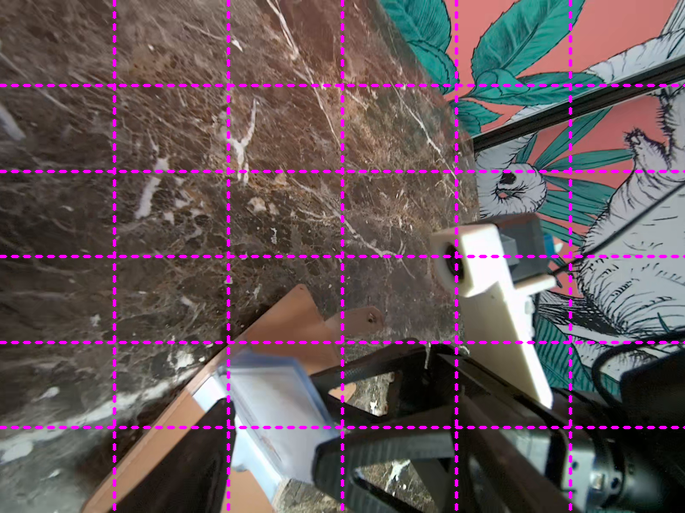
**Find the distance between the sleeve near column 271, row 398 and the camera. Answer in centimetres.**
16.6

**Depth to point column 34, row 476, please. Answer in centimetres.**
12.2

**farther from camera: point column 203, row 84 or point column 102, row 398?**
point column 203, row 84

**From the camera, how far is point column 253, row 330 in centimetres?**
20.4

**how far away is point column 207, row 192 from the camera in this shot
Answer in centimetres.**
19.2

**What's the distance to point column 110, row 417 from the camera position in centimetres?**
14.2

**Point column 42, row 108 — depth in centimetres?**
13.5

